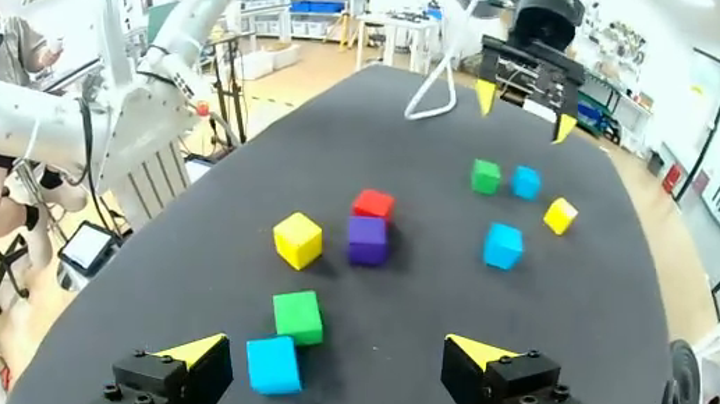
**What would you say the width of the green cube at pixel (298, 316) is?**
Somewhere near 3.2 cm.

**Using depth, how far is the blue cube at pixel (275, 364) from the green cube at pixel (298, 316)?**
Approximately 3.7 cm.

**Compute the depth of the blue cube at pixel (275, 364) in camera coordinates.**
16.7 cm.

